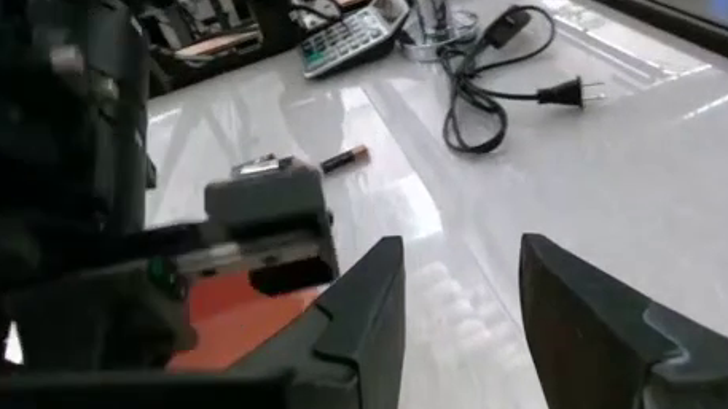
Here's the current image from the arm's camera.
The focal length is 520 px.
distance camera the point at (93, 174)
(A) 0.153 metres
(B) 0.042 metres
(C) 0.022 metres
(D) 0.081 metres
A
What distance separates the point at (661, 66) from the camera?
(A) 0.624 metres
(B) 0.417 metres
B
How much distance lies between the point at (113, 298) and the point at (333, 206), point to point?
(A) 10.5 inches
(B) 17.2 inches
A
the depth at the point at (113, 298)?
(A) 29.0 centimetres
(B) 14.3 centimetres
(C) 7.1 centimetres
B
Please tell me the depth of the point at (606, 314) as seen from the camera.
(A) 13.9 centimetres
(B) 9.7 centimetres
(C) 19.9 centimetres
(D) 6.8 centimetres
D
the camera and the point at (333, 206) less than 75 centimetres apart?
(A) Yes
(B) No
A
